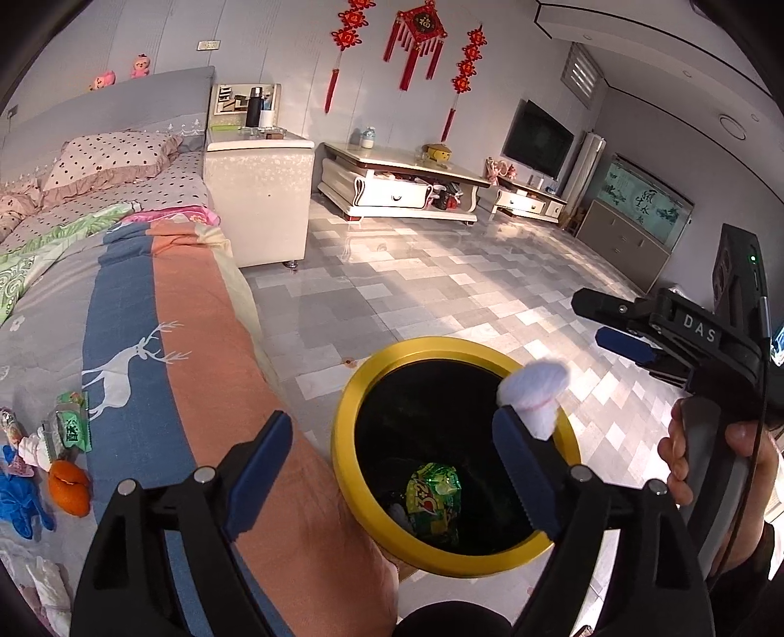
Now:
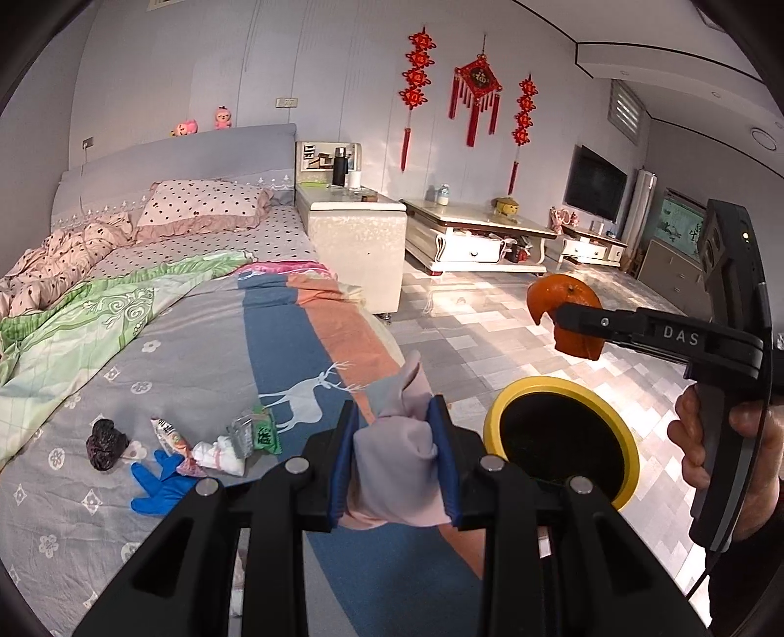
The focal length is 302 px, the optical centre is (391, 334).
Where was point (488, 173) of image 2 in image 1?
[420, 118]
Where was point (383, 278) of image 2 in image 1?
[285, 222]
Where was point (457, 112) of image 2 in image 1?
[393, 55]
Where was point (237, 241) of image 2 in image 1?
[133, 193]
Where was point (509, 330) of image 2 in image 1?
[430, 279]
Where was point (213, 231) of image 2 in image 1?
[115, 185]
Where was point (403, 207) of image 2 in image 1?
[316, 147]
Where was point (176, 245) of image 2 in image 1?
[77, 205]
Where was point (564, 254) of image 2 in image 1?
[498, 205]
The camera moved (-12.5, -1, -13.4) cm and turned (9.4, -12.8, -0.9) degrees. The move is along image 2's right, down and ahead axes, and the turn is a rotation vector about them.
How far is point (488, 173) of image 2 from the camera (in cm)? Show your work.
Same point in image 1: (420, 118)
Lens distortion: too large to triangulate
Estimated depth ≈ 255.2 cm
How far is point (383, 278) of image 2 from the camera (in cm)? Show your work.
Same point in image 1: (285, 222)
Lens distortion: too large to triangulate
Estimated depth ≈ 145.0 cm
